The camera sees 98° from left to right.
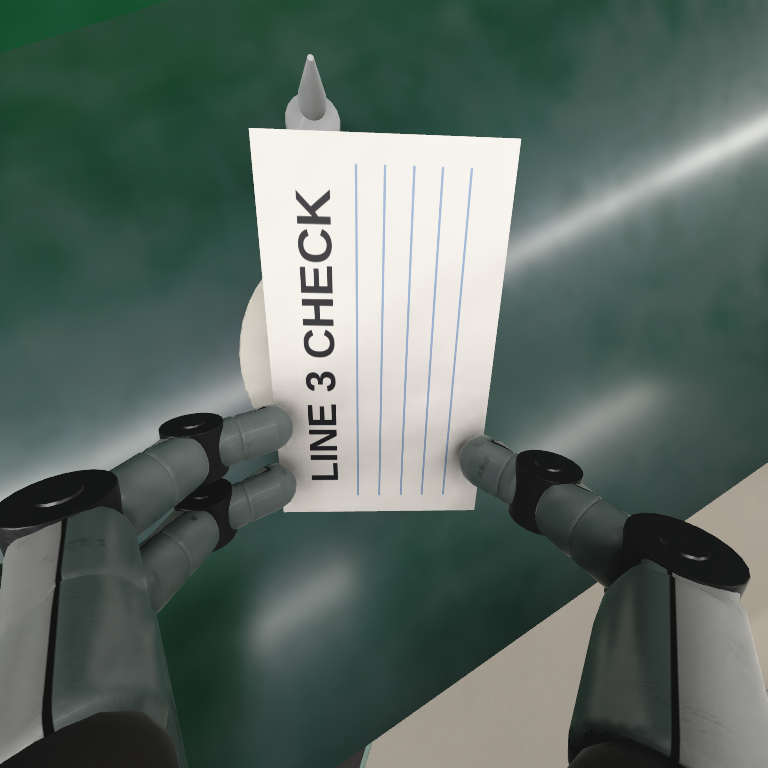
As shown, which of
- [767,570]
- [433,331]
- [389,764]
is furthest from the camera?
[767,570]

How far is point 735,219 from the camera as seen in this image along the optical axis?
247mm

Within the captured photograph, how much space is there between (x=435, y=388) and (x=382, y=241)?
51 mm

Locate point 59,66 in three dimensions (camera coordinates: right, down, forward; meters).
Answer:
(-0.163, -0.159, 0.167)

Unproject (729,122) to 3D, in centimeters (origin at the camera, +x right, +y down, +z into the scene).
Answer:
(25.2, -19.0, 24.2)

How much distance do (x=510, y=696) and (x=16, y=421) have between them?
149.8 cm

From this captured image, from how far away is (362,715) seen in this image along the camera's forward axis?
0.210 m

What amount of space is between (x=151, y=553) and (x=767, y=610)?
2.124 meters

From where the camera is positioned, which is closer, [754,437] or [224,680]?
[224,680]

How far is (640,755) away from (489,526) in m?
0.193

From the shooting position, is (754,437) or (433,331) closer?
(433,331)

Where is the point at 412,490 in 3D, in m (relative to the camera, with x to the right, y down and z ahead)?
(0.011, 0.042, 0.130)

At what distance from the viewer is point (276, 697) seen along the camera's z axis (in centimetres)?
20.0

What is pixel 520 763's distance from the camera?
43.81 inches

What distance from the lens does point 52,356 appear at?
17.2 centimetres

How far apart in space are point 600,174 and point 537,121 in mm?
56

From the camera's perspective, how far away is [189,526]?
0.293 ft

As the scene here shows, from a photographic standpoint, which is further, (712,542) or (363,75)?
(363,75)

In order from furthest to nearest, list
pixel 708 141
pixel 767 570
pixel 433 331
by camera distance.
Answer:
pixel 767 570
pixel 708 141
pixel 433 331

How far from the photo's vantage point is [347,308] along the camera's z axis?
0.107 meters

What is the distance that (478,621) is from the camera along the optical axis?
222 mm

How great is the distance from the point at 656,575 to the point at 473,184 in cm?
10.3

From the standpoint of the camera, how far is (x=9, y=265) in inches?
6.57
